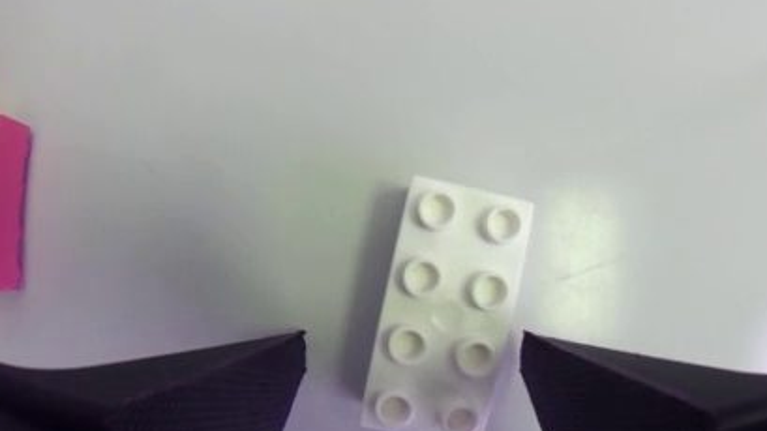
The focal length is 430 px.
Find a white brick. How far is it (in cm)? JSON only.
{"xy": [449, 310], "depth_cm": 10.5}
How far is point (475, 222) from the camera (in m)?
0.106
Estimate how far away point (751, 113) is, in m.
0.130
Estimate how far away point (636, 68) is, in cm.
12.7
